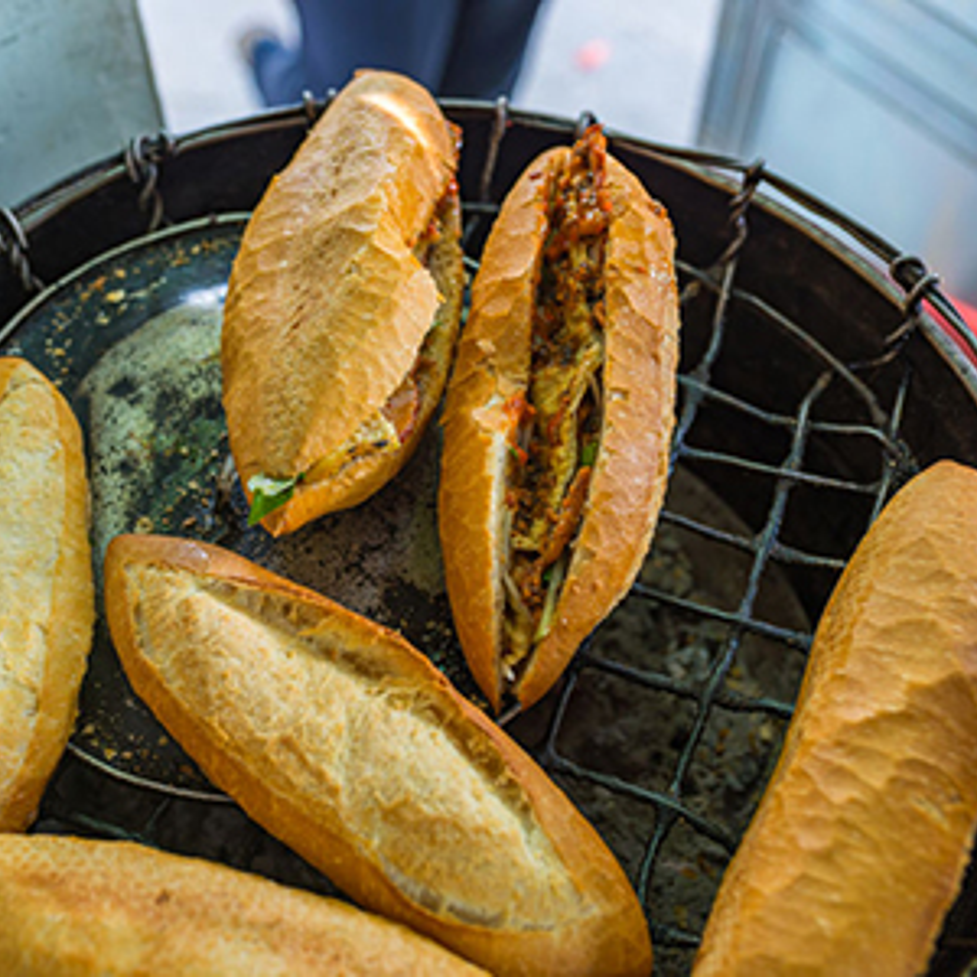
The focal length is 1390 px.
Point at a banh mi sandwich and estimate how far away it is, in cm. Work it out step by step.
Location: (555, 415)
Opposite edges: (516, 695), (594, 128)
Apparent size = √((594 − 516)² + (695 − 128)²) = 572 px
Physical size ≈ 19.0 cm
Distance = focal length × physical size ÷ apparent size = 1390 × 19.0 ÷ 572 = 46.2 cm
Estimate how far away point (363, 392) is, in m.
0.454
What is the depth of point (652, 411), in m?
0.452
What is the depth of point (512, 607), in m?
0.450
